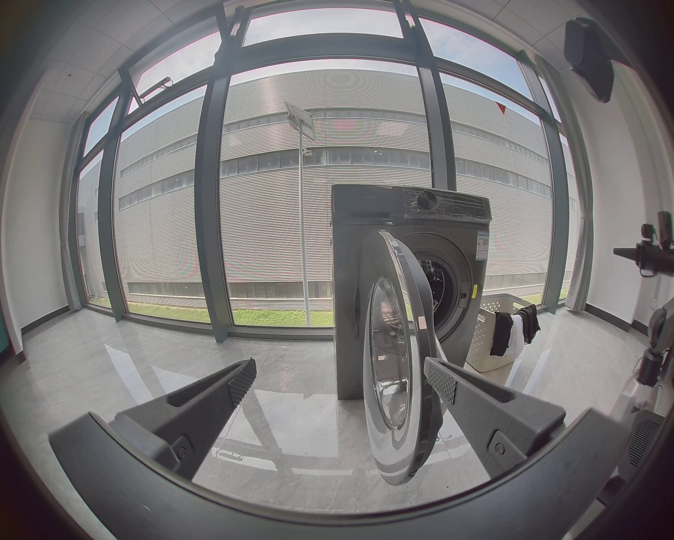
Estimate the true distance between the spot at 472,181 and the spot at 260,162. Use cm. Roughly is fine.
141 cm
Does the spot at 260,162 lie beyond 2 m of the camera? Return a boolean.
False
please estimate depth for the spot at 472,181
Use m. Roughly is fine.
0.97 m
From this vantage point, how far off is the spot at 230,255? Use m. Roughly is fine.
1.12 m
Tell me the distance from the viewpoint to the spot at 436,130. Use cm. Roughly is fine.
87 cm
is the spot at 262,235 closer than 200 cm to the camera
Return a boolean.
True
